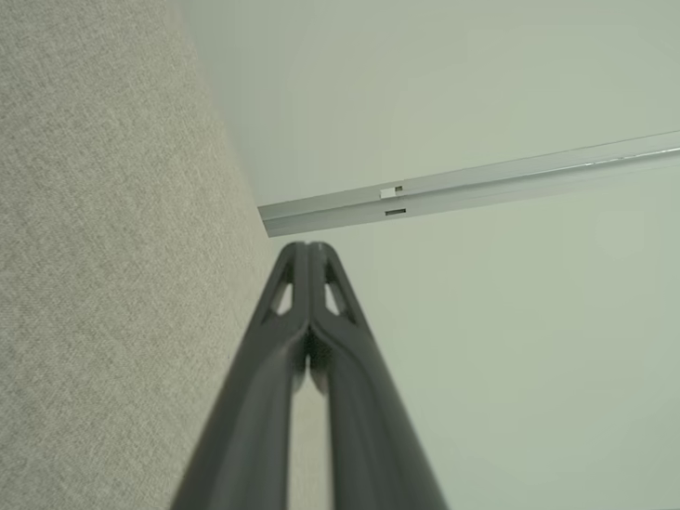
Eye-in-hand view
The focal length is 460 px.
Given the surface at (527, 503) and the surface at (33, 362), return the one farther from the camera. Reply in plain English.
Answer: Between the surface at (33, 362) and the surface at (527, 503), the one that lies farther from the camera is the surface at (527, 503).
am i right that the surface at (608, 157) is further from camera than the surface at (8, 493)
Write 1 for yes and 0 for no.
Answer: 1
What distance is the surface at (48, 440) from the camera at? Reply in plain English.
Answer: The distance between the lens and the surface at (48, 440) is 16.1 centimeters.
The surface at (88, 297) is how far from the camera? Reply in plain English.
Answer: From the viewpoint of this photo, the surface at (88, 297) is 18.7 centimeters away.
